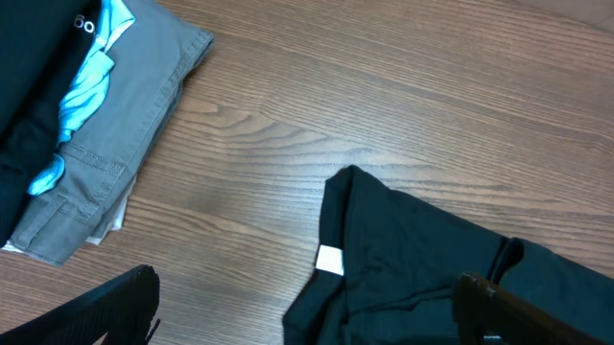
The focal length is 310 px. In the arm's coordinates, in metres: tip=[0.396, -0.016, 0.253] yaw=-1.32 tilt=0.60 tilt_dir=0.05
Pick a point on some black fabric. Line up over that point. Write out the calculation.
Black fabric: pixel (29, 137)
Going straight down, the gripper lands at: (274, 232)
Gap right in the picture ~ -0.198 m
Gap up in the picture ~ 0.078 m
Picture right, in the arm's axes = (cos(yaw), sin(yaw)) = (cos(-1.32), sin(-1.32)) = (0.248, -0.969)
Picture up, in the arm's axes = (-sin(yaw), cos(yaw)) = (0.969, 0.248)
Move = gap right * picture right + gap up * picture up = -0.198 * (0.248, -0.969) + 0.078 * (0.969, 0.248) = (0.026, 0.211) m
New position = tip + move = (0.396, -0.016) + (0.026, 0.211) = (0.422, 0.195) m
Length of the move = sqrt(0.026**2 + 0.211**2) = 0.213 m
Lined up to begin with (within 0.02 m)? 0.213 >= 0.02, so no
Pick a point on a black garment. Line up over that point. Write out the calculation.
Black garment: pixel (410, 245)
Going straight down, the gripper lands at: (274, 232)
Gap right in the picture ~ 0.153 m
Gap up in the picture ~ -0.014 m
Picture right, in the arm's axes = (cos(yaw), sin(yaw)) = (cos(-1.32), sin(-1.32)) = (0.248, -0.969)
Picture up, in the arm's axes = (-sin(yaw), cos(yaw)) = (0.969, 0.248)
Move = gap right * picture right + gap up * picture up = 0.153 * (0.248, -0.969) + (-0.014) * (0.969, 0.248) = (0.024, -0.152) m
New position = tip + move = (0.396, -0.016) + (0.024, -0.152) = (0.420, -0.168) m
Length of the move = sqrt(0.024**2 + (-0.152)**2) = 0.154 m
Lined up to begin with (within 0.02 m)? 0.154 >= 0.02, so no
